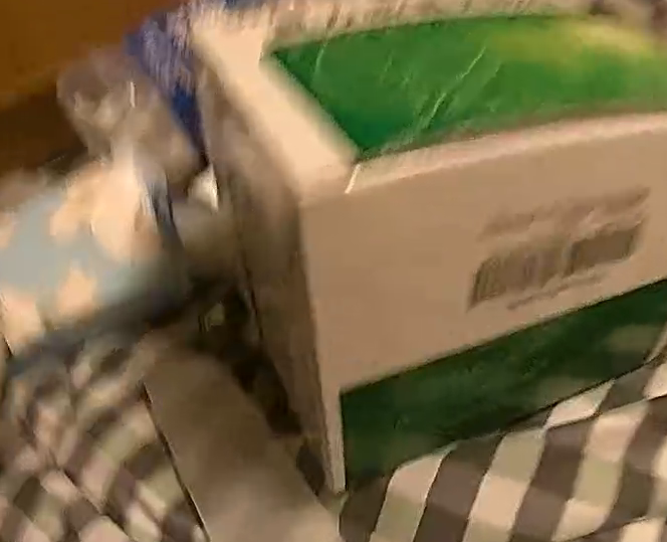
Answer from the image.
Input: Determine whether the spot at pixel [336, 368] or the spot at pixel [104, 530] is closer to the camera.
Output: the spot at pixel [336, 368]
Input: Of the two, the spot at pixel [494, 109] and the spot at pixel [62, 472], which one is farther back?
Output: the spot at pixel [62, 472]
Input: The spot at pixel [62, 472] from the spot at pixel [410, 279], distance?
Output: 0.113 m
Input: Depth to the spot at pixel [43, 530], please.
Output: 0.133 m
Input: Which sits further from the lens, the spot at pixel [410, 279] or the spot at pixel [490, 16]?
Output: the spot at pixel [490, 16]
Input: Distance, the spot at pixel [104, 530] to the spot at pixel [490, 16]?
Output: 0.143 m
Input: Can you measure the spot at pixel [336, 368] to the spot at pixel [43, 530]?
Output: 0.096 m
